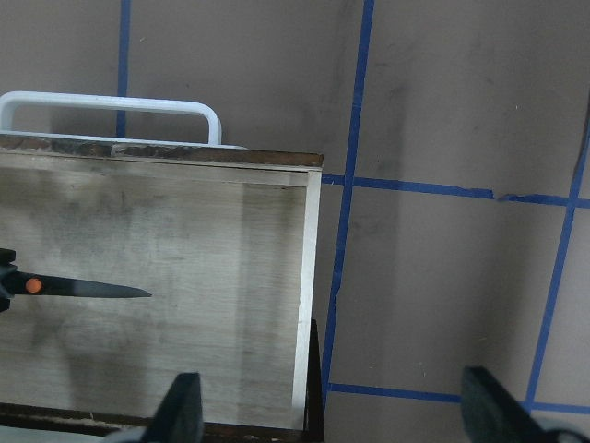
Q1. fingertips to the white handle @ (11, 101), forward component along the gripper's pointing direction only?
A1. 16.5 cm more.

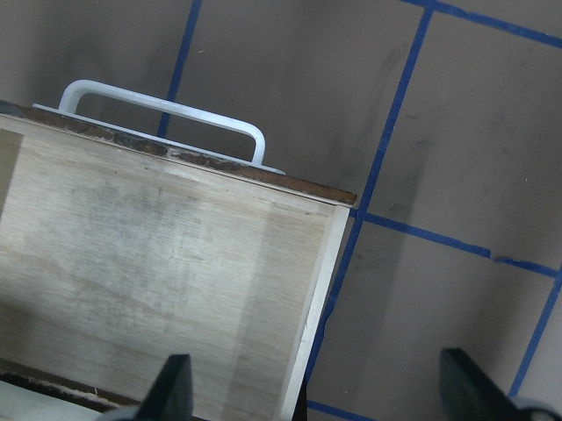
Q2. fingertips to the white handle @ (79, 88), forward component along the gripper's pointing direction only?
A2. 17.9 cm more.

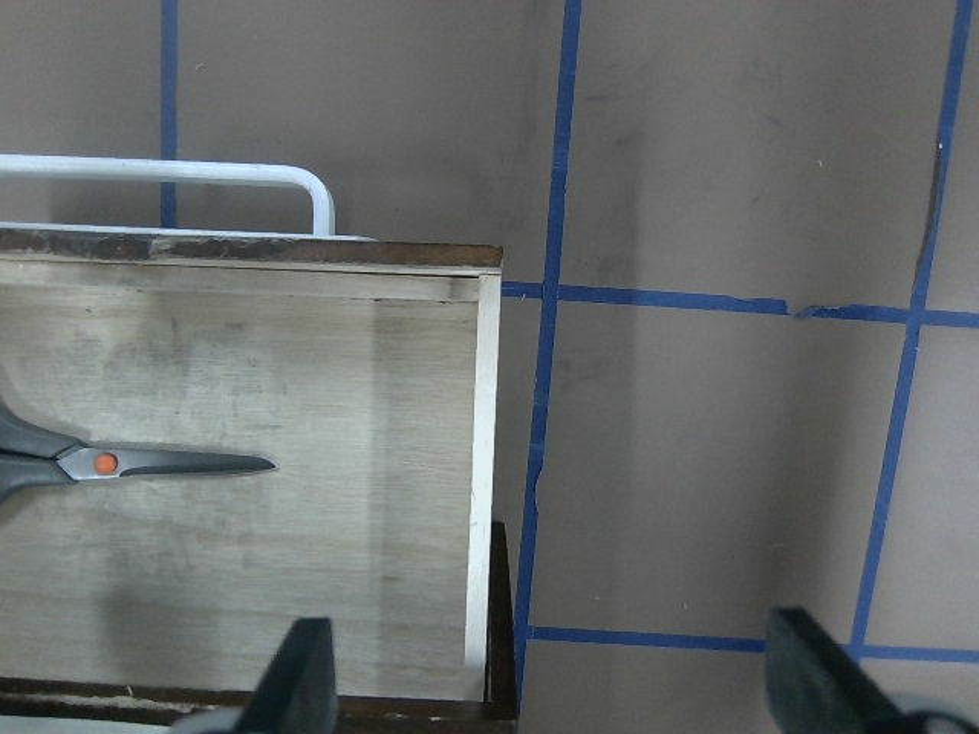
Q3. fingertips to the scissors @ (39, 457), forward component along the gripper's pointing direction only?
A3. 18.8 cm more.

